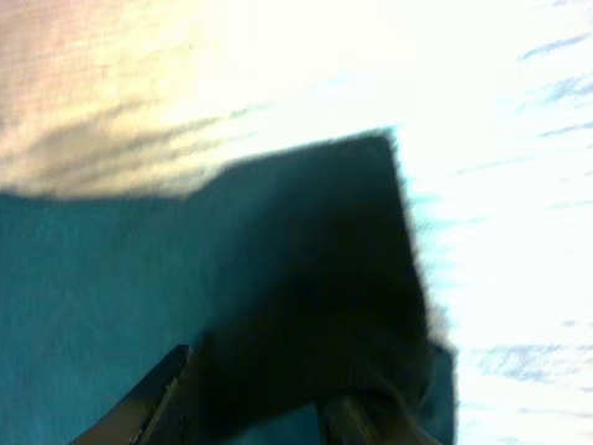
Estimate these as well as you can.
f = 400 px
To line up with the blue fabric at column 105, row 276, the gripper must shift left.
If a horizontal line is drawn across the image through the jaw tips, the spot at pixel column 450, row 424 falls below it.
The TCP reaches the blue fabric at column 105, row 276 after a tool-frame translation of 6.7 cm to the left, 2.5 cm down and 7.9 cm forward.
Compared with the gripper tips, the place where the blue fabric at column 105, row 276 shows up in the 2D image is higher.
